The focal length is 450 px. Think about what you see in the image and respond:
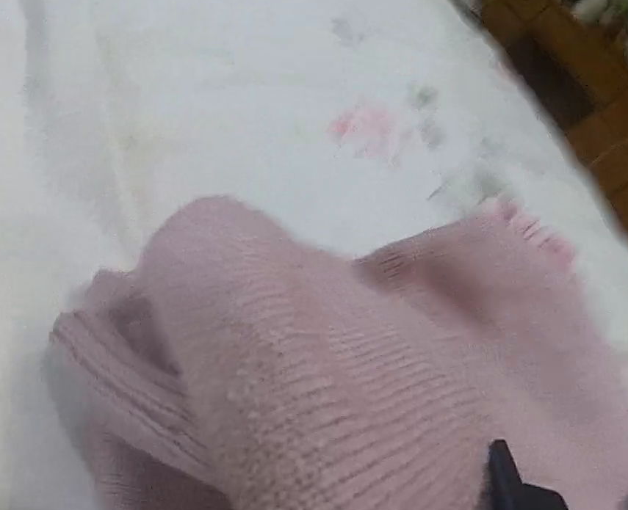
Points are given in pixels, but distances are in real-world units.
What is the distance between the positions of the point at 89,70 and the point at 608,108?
5.808ft

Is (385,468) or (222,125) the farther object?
(222,125)

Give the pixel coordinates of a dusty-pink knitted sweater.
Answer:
(339, 390)

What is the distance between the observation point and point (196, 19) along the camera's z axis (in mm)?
298

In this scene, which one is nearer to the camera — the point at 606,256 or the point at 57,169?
the point at 57,169

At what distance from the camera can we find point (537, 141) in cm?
59.6

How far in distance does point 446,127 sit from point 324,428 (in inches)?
13.75

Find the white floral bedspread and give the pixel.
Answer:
(43, 156)

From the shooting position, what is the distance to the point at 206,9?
0.314m

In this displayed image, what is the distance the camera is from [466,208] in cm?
32.6

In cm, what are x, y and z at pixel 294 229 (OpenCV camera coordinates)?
(-1.0, -1.3, 22.3)

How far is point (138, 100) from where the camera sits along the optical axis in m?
0.221

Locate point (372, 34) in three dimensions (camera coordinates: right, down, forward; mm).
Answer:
(47, -228, 425)

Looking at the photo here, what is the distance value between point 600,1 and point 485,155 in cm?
185.1

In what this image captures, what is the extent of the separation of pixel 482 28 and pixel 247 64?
1981 millimetres

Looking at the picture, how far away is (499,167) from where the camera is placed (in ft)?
1.315

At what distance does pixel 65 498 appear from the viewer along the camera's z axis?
10.7 centimetres

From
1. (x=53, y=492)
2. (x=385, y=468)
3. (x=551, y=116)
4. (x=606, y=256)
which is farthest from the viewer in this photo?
(x=551, y=116)

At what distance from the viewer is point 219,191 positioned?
213 mm
